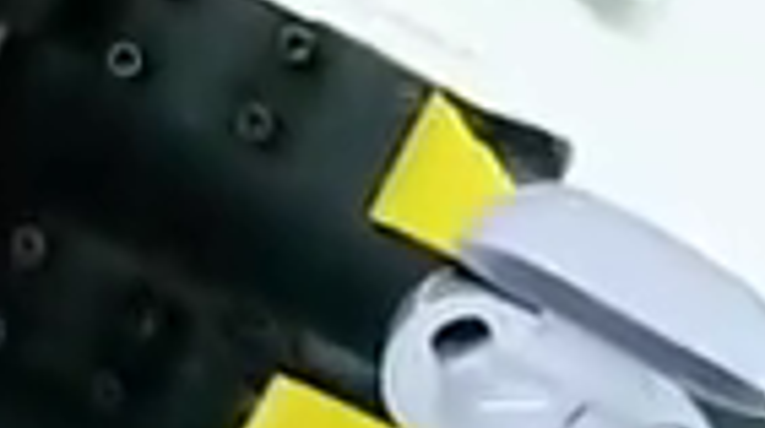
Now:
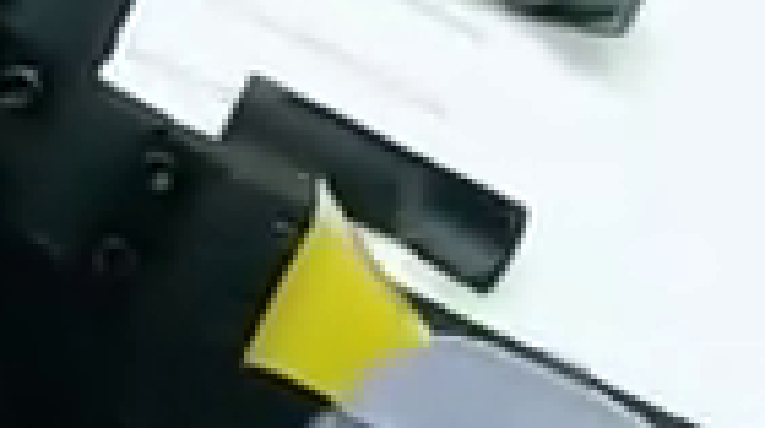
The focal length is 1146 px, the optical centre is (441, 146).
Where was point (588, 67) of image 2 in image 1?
[617, 23]
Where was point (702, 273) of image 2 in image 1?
[721, 218]
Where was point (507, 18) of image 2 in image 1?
out of view
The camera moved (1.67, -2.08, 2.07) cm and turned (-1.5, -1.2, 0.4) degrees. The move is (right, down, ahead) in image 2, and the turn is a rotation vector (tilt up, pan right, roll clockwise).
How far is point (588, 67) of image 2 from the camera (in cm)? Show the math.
Same point in image 1: (617, 23)
Lens distortion: small
Without the rotation = (617, 23) rotated by (1.5, 1.2, -0.4) degrees = (641, -9)
Shift in y = -9 - 67 = -76 px
Pixels from centre = -9 - 146 = -155 px
Depth = (focal length * move down - pixels from centre * move ahead) / shift = (1146 * (-2.08) - (-155) * 2.07) / (-76) = (-2383.68 - (-320.85)) / (-76) = -2062.83 / (-76) = 27.1 cm
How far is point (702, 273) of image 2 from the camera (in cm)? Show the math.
Same point in image 1: (721, 218)
Lens distortion: small
Without the rotation = (721, 218) rotated by (1.5, 1.2, -0.4) degrees = (747, 186)
Shift in y = 186 - 273 = -87 px
Pixels from centre = 186 - 146 = 40 px
Depth = (focal length * move down - pixels from centre * move ahead) / shift = (1146 * (-2.08) - 40 * 2.07) / (-87) = (-2383.68 - 82.8) / (-87) = -2466.48 / (-87) = 28.4 cm
